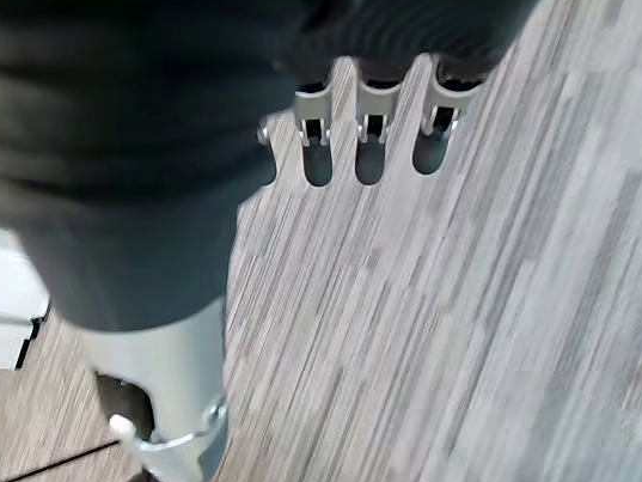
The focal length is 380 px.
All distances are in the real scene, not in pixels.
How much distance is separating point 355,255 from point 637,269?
0.499 metres

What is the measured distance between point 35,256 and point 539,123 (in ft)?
2.595

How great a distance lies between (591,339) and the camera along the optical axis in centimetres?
56.7

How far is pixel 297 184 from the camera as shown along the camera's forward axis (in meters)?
1.110

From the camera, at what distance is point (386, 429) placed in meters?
0.744

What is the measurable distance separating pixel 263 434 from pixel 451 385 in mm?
536

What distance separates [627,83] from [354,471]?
83.9 centimetres

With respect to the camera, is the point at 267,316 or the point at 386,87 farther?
the point at 267,316

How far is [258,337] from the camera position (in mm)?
1062

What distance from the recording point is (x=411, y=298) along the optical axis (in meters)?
0.774

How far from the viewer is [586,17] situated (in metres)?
0.684

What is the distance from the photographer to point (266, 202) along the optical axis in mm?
1193

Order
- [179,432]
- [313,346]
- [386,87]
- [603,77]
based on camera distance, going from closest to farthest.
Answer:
[179,432] < [386,87] < [603,77] < [313,346]

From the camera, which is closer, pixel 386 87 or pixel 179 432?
pixel 179 432

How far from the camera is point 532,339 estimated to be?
61.6 cm

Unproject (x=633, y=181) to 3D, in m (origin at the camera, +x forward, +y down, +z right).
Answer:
(0.583, -0.086, 0.454)

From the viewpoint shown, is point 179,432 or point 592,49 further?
point 592,49

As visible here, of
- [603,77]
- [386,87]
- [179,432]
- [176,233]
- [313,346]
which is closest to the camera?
[176,233]

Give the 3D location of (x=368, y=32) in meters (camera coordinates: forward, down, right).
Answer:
(0.070, -0.037, 0.009)

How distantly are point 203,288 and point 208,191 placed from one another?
0.020 metres

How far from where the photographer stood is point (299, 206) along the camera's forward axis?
3.538 feet

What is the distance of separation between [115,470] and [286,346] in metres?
1.072

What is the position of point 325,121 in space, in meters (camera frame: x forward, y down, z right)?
(0.134, -0.042, 0.002)
